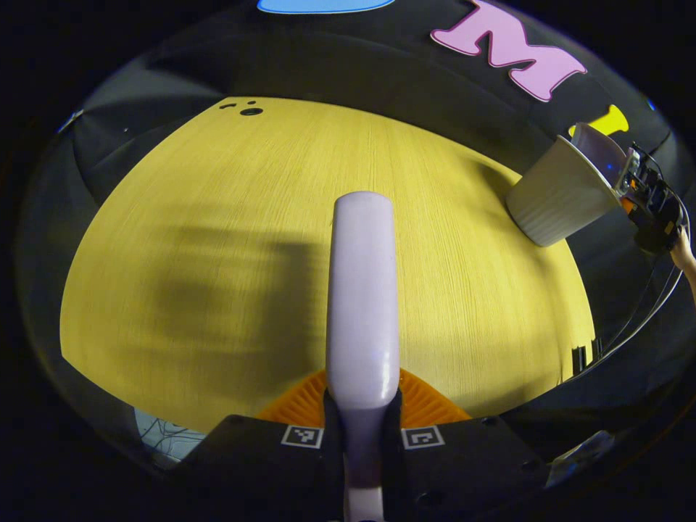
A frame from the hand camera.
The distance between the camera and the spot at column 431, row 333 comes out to 225 millimeters.
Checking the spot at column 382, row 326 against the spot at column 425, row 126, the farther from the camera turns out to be the spot at column 425, row 126.
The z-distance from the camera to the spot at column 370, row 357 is 102 millimeters.
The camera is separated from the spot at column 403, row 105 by 445 millimeters.
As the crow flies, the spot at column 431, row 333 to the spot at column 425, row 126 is 572 millimeters.
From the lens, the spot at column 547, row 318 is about 271 millimeters away.
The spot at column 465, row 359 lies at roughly 214 millimeters from the camera.
